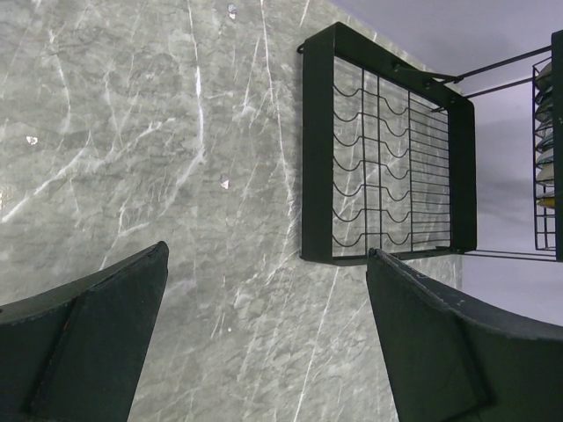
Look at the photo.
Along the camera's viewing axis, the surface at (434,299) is 0.09 meters out.
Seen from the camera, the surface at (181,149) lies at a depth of 0.35 meters.
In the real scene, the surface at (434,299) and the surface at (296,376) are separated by 0.40 meters, point to point.
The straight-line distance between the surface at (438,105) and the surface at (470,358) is 0.68 meters.
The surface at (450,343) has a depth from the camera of 0.08 meters.
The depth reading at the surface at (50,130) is 0.28 meters.
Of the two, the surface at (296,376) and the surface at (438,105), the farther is the surface at (438,105).
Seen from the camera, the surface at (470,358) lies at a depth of 0.07 meters.
